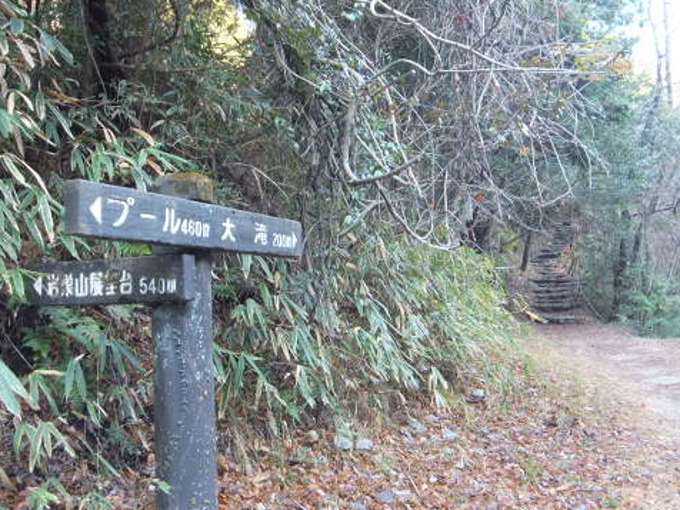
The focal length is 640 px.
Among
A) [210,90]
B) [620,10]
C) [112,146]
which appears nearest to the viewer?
[112,146]

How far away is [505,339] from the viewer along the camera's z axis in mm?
7306

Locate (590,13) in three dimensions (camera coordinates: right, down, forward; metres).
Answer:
(3.74, -3.60, 9.46)

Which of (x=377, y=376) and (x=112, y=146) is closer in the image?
(x=112, y=146)

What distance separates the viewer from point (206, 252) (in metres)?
2.63

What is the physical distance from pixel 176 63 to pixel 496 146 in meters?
3.10

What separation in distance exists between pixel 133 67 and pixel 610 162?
11.5m

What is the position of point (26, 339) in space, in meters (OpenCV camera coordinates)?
(-1.45, 0.39, 3.02)

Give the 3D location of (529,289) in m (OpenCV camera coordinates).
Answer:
(5.12, 0.93, 17.08)

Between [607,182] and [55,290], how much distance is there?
13.3m

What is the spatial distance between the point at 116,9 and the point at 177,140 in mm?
1118

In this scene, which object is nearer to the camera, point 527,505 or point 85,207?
point 85,207

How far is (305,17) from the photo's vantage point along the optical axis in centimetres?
399

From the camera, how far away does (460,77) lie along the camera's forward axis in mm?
6296

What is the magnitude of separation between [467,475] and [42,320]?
2992mm

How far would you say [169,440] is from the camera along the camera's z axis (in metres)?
2.59

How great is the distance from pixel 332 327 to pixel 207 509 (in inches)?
76.2

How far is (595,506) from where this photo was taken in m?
4.41

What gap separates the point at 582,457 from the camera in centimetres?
525

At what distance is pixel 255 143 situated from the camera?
444cm

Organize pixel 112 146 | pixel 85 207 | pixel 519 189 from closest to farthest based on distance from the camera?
pixel 85 207
pixel 112 146
pixel 519 189

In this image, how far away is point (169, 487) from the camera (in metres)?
2.56

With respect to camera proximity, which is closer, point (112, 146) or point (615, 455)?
point (112, 146)
